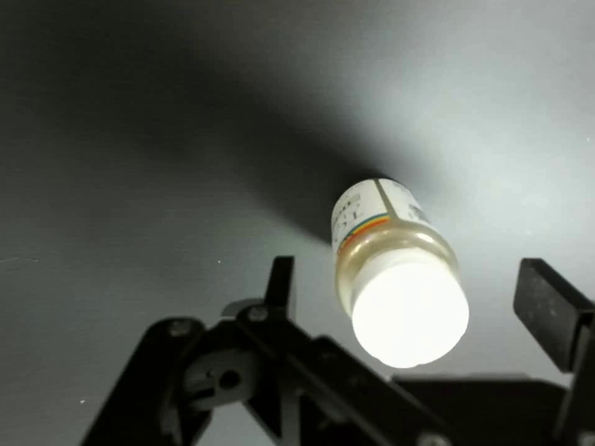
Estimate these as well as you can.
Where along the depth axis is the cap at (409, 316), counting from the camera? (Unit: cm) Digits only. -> 15.7
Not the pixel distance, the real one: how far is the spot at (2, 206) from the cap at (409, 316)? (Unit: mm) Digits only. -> 236
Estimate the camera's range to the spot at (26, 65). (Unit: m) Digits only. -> 0.242
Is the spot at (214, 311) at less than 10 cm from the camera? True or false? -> false
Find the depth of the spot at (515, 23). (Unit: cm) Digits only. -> 22.3
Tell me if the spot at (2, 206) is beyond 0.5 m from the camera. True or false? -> false
